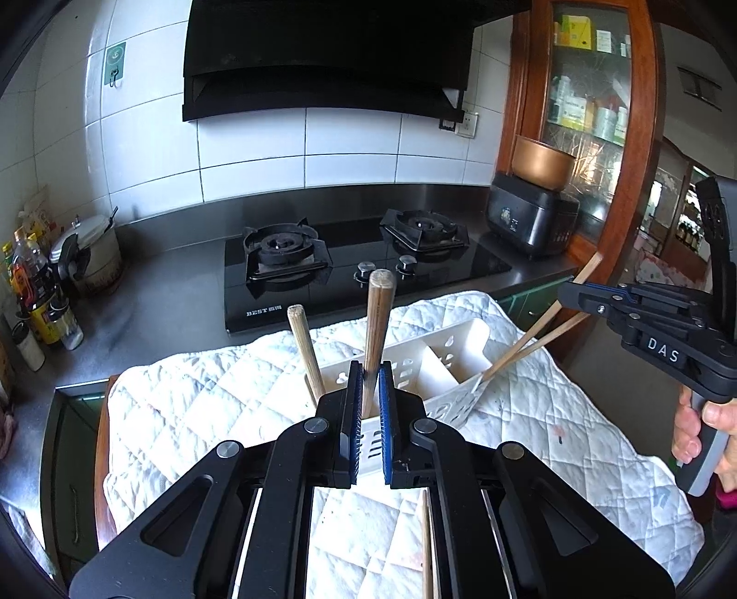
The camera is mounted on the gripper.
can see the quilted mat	True
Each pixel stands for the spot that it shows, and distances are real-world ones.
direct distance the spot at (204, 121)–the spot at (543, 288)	1134 millimeters
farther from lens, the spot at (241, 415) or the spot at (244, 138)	The spot at (244, 138)
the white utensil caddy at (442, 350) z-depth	299 millimeters
